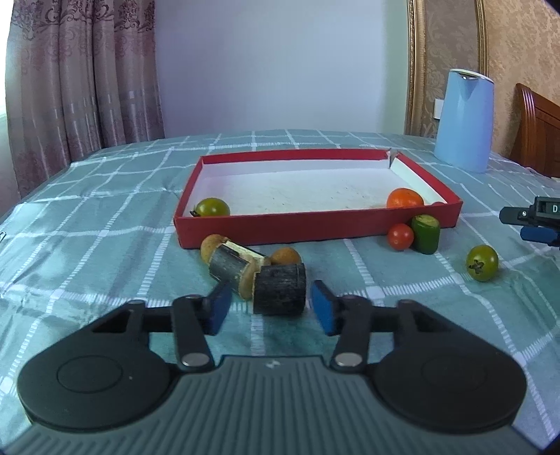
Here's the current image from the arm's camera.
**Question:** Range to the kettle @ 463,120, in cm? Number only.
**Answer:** 43.0

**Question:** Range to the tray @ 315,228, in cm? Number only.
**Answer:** 23.2

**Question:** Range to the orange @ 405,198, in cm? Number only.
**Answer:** 25.7

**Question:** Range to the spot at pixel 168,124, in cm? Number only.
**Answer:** 125.5

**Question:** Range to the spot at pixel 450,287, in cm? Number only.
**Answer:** 17.9

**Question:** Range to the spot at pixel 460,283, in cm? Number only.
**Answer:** 18.1

